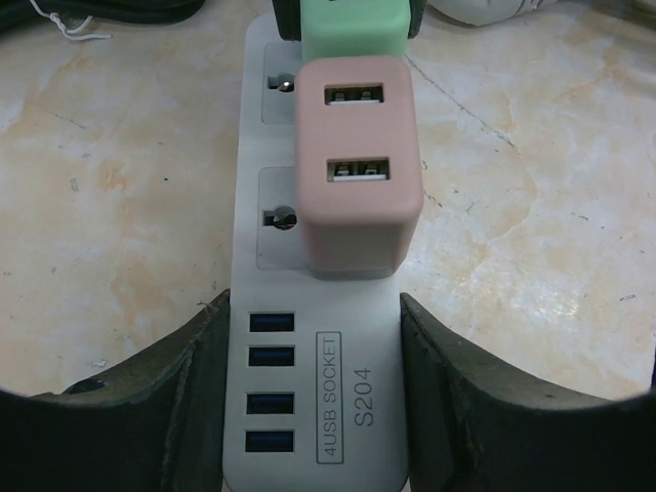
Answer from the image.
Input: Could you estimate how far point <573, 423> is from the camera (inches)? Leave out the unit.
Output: 1.9
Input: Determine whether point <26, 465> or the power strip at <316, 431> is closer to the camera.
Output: point <26, 465>
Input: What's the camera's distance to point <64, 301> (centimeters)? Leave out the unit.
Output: 15.6
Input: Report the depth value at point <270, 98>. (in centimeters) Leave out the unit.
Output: 14.5
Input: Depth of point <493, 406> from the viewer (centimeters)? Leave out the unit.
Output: 6.7
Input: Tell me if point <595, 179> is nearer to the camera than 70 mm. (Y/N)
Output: N.
